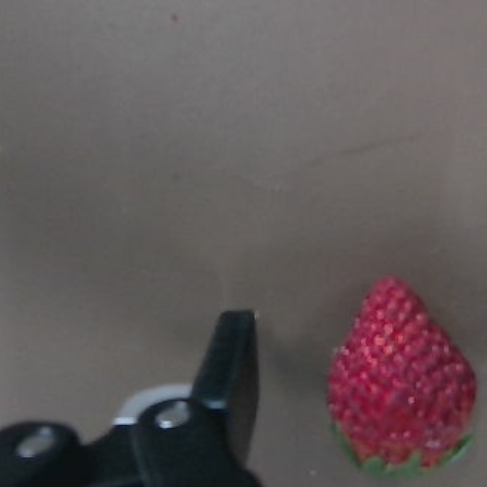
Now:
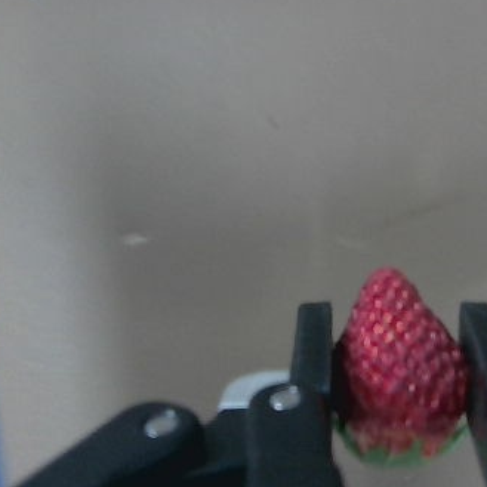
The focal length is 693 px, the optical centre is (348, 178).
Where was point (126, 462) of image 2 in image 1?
on the gripper
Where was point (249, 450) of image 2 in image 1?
on the gripper
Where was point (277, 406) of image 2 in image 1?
on the gripper
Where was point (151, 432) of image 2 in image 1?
on the gripper
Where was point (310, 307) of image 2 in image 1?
moved
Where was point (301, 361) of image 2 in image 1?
on the gripper
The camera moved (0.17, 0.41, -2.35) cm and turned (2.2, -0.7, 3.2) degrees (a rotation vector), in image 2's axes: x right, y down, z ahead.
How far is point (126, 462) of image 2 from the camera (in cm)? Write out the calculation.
Match in image 1: it moves with the camera, so can't triangulate
Depth ~ 9.7 cm
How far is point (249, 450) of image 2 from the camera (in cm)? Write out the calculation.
Match in image 1: it moves with the camera, so can't triangulate
Depth ~ 9.7 cm
